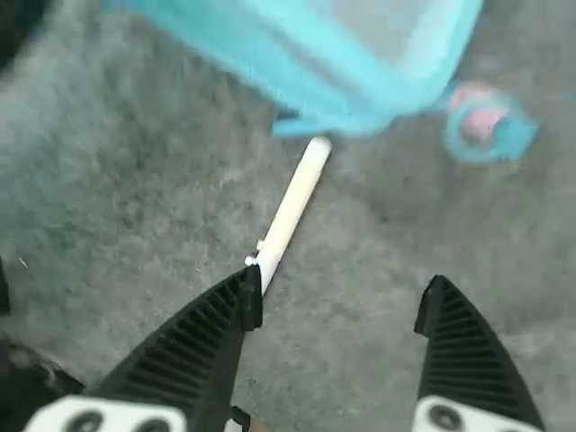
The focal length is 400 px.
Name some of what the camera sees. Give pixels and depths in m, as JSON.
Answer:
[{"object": "white pen", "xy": [291, 206], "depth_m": 0.215}]

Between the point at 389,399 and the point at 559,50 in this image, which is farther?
the point at 389,399

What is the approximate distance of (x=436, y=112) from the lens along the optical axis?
0.673 feet

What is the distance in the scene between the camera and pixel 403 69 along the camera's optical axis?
200 mm

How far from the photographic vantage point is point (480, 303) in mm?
231

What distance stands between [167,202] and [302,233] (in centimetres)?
7.4

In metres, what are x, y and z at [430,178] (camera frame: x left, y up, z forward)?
(-0.071, 0.020, 0.213)

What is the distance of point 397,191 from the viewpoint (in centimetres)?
21.5

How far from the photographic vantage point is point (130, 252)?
0.225 metres

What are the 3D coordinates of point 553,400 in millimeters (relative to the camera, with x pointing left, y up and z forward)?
(-159, -113, 249)

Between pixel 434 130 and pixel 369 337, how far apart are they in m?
0.122

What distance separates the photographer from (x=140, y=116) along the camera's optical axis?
0.206 meters

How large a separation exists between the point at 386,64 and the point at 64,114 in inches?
6.43

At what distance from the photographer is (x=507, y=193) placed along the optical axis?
21.5 cm

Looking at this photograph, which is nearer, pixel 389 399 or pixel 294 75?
pixel 294 75

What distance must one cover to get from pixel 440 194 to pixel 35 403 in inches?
9.94

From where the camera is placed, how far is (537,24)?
7.70 inches
